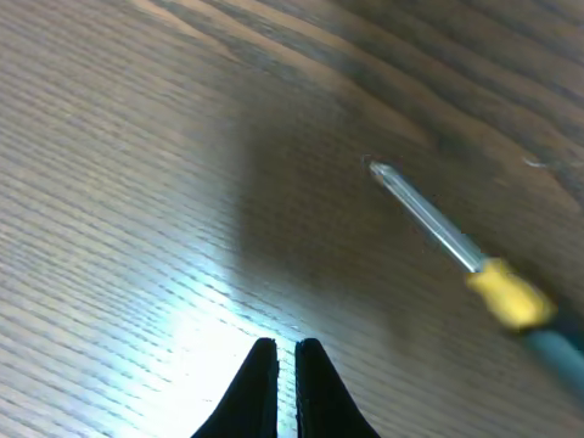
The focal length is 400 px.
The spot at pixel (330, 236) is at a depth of 14 cm.
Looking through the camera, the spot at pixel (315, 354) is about 8 cm away.
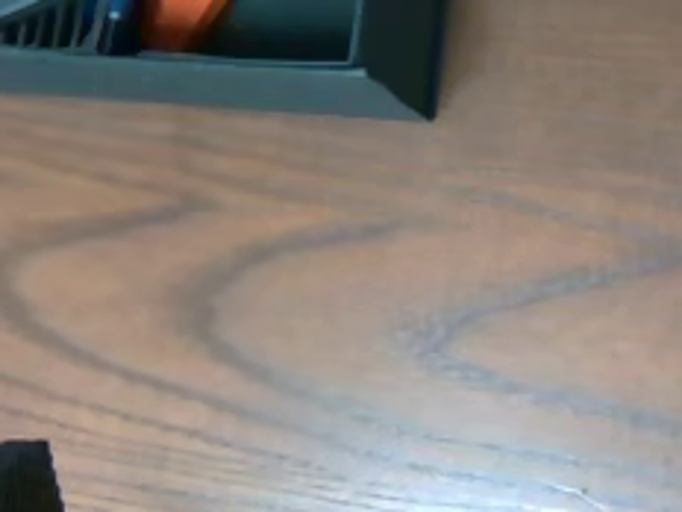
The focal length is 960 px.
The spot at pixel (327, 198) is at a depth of 38 cm.
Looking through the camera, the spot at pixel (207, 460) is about 39 cm away.
